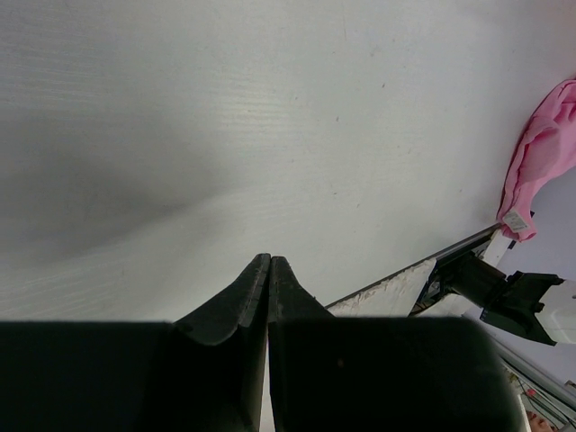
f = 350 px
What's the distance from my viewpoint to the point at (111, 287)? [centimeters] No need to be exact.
16 cm
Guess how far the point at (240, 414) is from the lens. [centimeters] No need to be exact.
7 cm
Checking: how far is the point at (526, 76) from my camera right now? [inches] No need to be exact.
14 in
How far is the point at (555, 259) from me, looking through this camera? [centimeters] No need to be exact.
70 cm
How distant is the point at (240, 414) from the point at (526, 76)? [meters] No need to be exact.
0.42 m
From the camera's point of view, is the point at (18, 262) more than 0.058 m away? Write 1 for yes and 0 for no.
1
